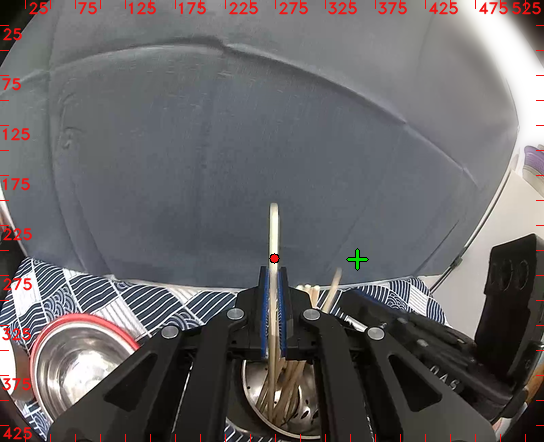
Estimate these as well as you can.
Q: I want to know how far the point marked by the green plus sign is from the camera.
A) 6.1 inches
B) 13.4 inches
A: B) 13.4 inches
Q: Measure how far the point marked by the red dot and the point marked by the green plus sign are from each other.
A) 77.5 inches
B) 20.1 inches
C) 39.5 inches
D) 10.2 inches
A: D) 10.2 inches
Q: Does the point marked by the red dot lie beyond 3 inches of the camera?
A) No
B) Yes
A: B) Yes
